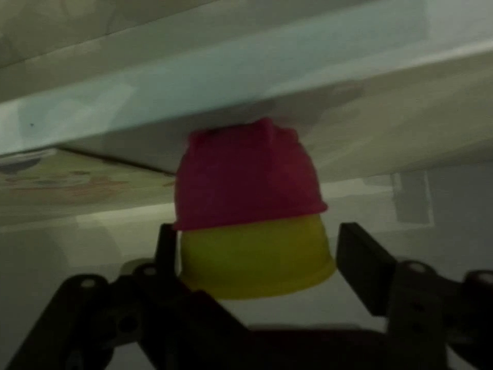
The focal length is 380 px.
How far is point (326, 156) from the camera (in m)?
0.253
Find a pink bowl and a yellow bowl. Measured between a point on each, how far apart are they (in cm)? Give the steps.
Pink bowl: at (249, 177), depth ~ 13.1 cm
Yellow bowl: at (256, 257), depth ~ 13.1 cm
Gap in the image plane ~ 2.8 cm
Depth gap = 13.1 - 13.1 = 0.0 cm
Distance = sqrt(gap in the image plane**2 + depth gap**2) = sqrt(2.8**2 + 0.0**2) = 2.8 cm
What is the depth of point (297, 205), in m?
0.130
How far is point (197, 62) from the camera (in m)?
0.122
